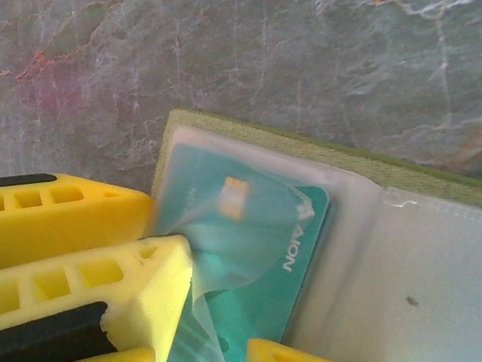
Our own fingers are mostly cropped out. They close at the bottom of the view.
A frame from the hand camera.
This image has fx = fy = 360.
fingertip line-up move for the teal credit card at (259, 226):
Right 17 millimetres, then up 28 millimetres.
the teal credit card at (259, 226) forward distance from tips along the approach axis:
18 millimetres.
